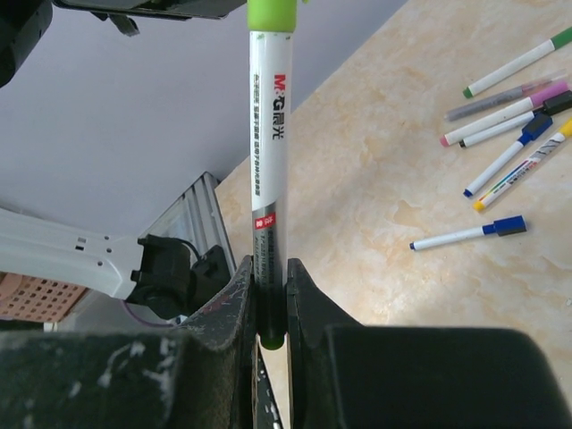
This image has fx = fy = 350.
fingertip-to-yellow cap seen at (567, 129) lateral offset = Right: 26 cm.
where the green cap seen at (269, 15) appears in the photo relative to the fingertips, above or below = Above.
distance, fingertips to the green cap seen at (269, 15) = 10 cm.
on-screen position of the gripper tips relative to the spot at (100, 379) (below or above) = Above.
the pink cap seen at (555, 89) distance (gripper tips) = 36 cm.
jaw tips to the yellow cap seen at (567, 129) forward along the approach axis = 19 cm.
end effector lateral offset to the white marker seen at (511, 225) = Right: 21 cm.
